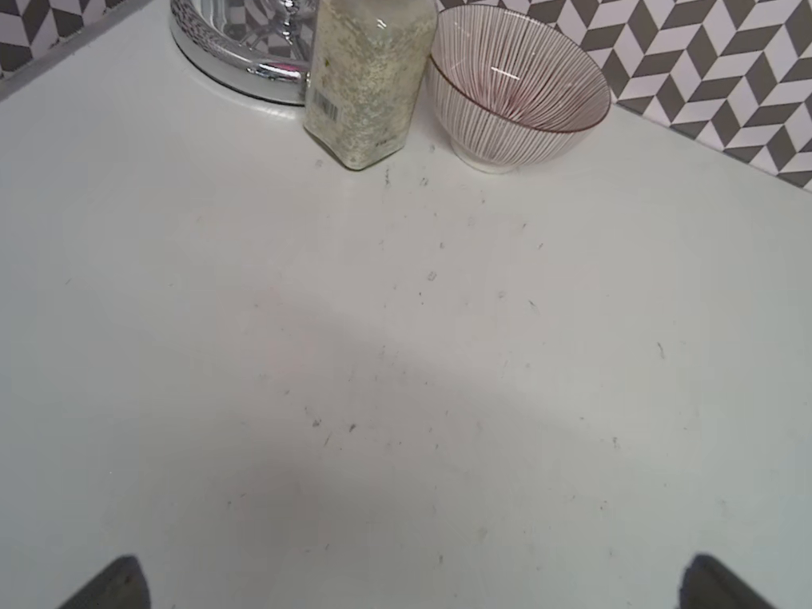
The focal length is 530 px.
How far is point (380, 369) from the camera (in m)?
0.246
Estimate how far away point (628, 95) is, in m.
0.458
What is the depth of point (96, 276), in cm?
23.7
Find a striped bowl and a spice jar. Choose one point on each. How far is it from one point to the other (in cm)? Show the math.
Striped bowl: at (516, 84), depth ≈ 36.1 cm
Spice jar: at (378, 10), depth ≈ 25.0 cm
Difference in the image plane ≈ 8.8 cm
Depth difference = 36.1 − 25.0 = 11.1 cm
Total distance = √(difference in the image plane² + depth difference²) = √(8.8² + 11.1²) = 14.2 cm
